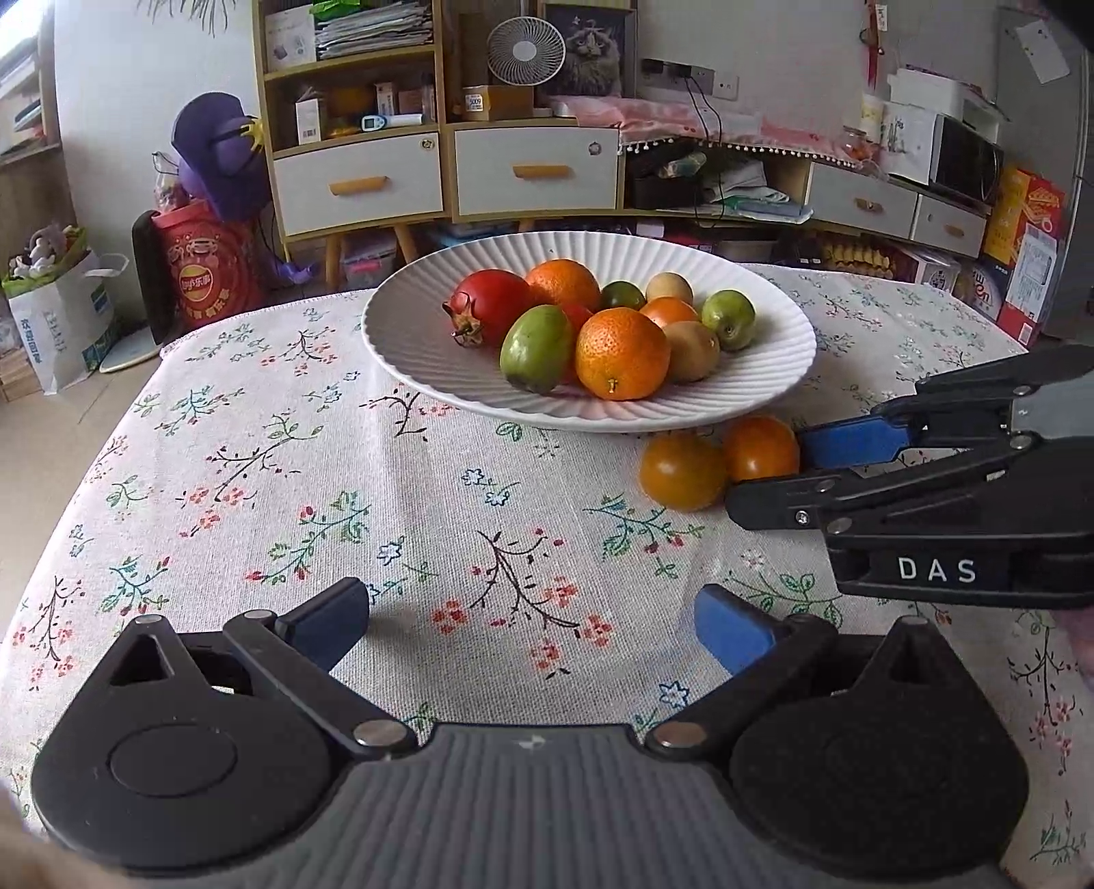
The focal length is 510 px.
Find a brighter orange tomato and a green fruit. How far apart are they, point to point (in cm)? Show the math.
Brighter orange tomato: pixel (757, 446), depth ≈ 16.5 cm
Green fruit: pixel (537, 350), depth ≈ 18.0 cm
Gap in the image plane ≈ 8.4 cm
Depth gap = 18.0 - 16.5 = 1.5 cm
Total distance = √(gap in the image plane² + depth gap²) = √(8.4² + 1.5²) = 8.5 cm
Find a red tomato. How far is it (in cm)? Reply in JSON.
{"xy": [487, 301], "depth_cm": 20.9}
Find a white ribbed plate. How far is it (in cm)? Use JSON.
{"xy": [404, 325], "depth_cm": 21.2}
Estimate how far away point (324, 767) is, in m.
0.050
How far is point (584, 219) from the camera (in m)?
1.066
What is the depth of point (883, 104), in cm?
100.2
